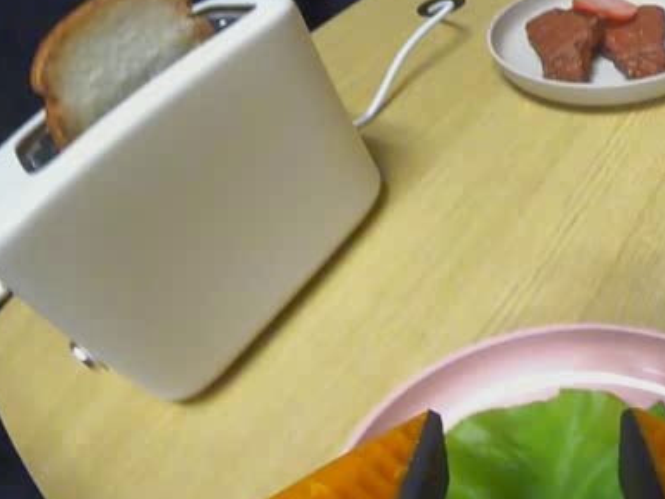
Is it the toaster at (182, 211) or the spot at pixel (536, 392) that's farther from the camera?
toaster at (182, 211)
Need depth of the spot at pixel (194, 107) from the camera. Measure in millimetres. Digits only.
254
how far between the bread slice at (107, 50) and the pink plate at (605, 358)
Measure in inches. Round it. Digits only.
11
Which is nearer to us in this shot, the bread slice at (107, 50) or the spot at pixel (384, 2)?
bread slice at (107, 50)
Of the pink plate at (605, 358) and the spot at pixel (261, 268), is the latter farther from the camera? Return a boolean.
true
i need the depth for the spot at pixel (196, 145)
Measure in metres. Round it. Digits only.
0.26
